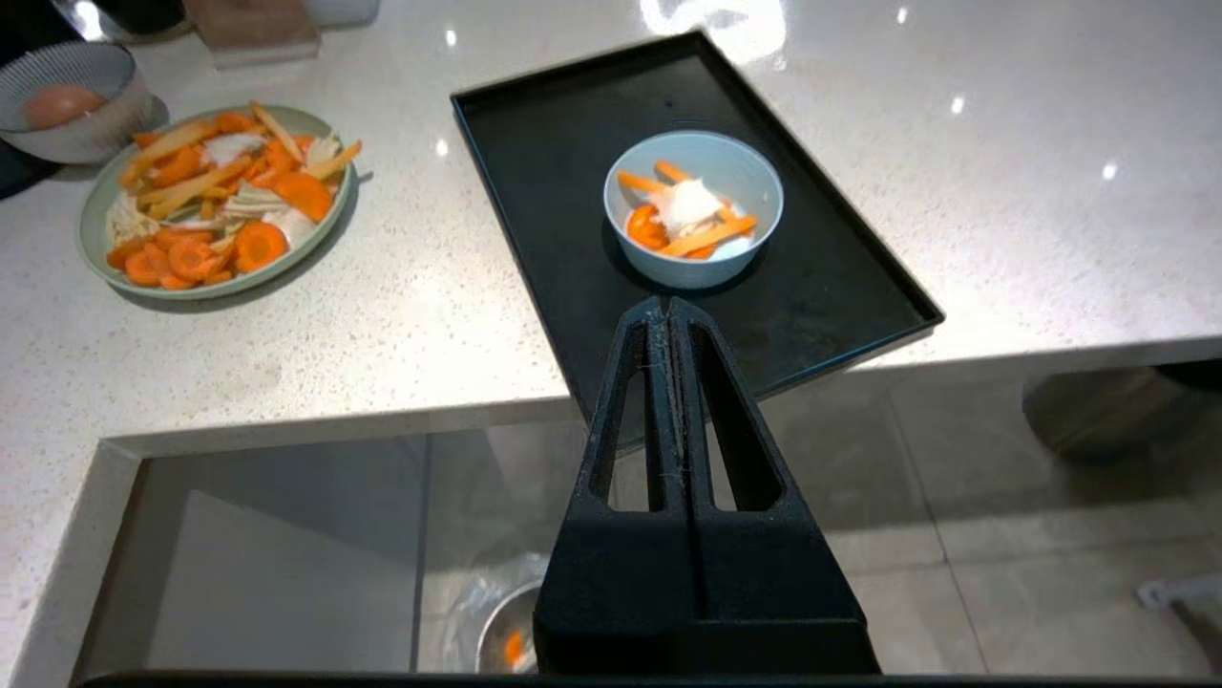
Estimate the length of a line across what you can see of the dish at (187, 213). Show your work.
Physical span ≈ 20.1 cm
Opposite edges: (79, 250), (352, 157)
Apparent span = √((352 - 79)² + (250 - 157)²) = 288 px
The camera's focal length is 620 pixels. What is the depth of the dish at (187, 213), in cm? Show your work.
Distance = focal length · physical span / apparent span = 620 · 20.1 / 288 = 43.3 cm
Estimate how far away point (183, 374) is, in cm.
42.2
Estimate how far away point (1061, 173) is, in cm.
51.6
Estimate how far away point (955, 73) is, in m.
0.58
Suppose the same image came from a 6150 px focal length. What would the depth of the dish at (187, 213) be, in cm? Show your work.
Distance = focal length · physical span / apparent span = 6150 · 20.1 / 288 = 429.2 cm
